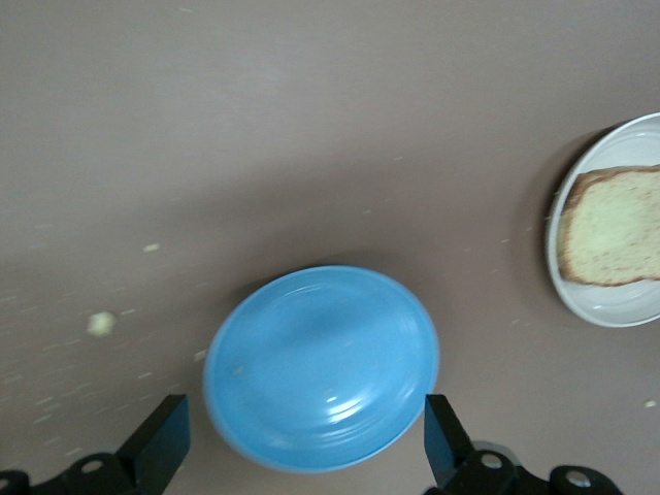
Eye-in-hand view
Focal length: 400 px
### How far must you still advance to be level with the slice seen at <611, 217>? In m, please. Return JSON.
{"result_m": 0.204}

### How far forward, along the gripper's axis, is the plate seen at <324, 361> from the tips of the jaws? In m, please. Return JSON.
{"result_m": 0.191}

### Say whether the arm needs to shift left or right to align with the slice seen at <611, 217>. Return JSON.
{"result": "right"}

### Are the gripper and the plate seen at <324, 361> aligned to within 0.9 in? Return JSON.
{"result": false}

